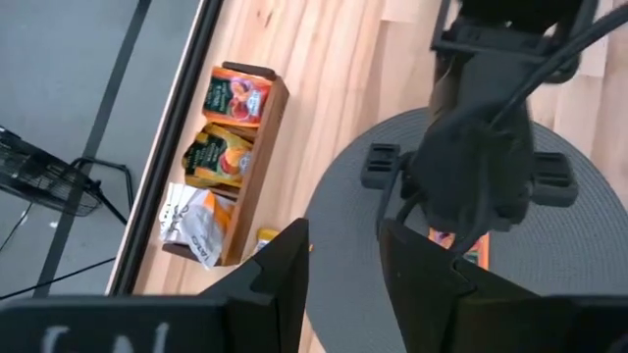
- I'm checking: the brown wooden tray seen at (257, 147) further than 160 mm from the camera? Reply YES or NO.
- YES
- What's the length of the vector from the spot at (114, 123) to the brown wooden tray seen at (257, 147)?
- roughly 1423 mm
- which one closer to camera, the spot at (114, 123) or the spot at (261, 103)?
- the spot at (261, 103)
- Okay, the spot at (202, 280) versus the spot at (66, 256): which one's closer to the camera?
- the spot at (202, 280)
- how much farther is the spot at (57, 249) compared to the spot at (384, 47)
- roughly 945 mm
